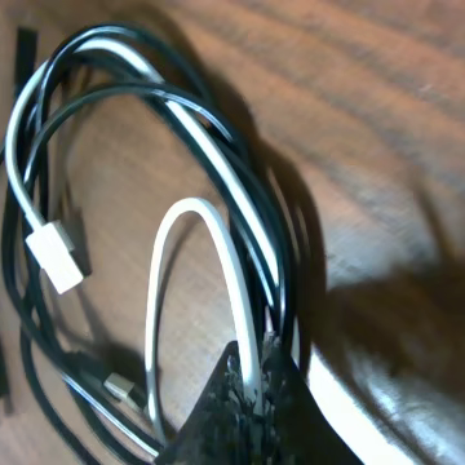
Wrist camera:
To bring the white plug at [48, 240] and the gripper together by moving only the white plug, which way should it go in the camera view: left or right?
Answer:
right
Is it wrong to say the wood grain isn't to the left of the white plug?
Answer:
no
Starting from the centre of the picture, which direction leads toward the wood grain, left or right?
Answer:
right
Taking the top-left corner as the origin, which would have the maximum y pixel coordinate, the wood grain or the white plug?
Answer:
the white plug
